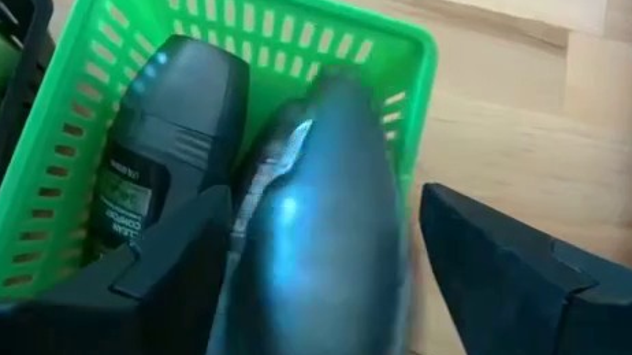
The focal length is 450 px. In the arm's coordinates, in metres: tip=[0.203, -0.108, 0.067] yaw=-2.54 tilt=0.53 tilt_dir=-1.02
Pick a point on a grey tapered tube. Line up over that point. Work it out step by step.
Grey tapered tube: at (316, 232)
Going straight down, the gripper lands at: (336, 210)
Error right in the image ≈ -0.005 m
Error up in the image ≈ -0.006 m
Image right, in the arm's axes = (cos(yaw), sin(yaw)) = (cos(-2.54), sin(-2.54)) = (-0.824, -0.566)
Image up, in the arm's axes = (-sin(yaw), cos(yaw)) = (0.566, -0.824)
Move = error right × image right + error up × image up = -0.005 × (-0.824, -0.566) + (-0.006) × (0.566, -0.824) = (0.001, 0.008) m
New position = tip + move = (0.203, -0.108) + (0.001, 0.008) = (0.204, -0.100) m
Length of the move = √(0.001² + 0.008²) = 0.008 m
Lined up before the move (within 0.02 m)? 0.008 < 0.02, so yes
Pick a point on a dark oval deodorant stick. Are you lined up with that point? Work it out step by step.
Dark oval deodorant stick: at (166, 143)
Going straight down, the gripper lands at: (336, 210)
Error right in the image ≈ -0.051 m
Error up in the image ≈ 0.021 m
Image right, in the arm's axes = (cos(yaw), sin(yaw)) = (cos(-2.54), sin(-2.54)) = (-0.824, -0.566)
Image up, in the arm's axes = (-sin(yaw), cos(yaw)) = (0.566, -0.824)
Move = error right × image right + error up × image up = -0.051 × (-0.824, -0.566) + 0.021 × (0.566, -0.824) = (0.054, 0.012) m
New position = tip + move = (0.203, -0.108) + (0.054, 0.012) = (0.257, -0.096) m
Length of the move = √(0.054² + 0.012²) = 0.055 m
Lined up (within 0.02 m)? 0.055 ≥ 0.02, so no
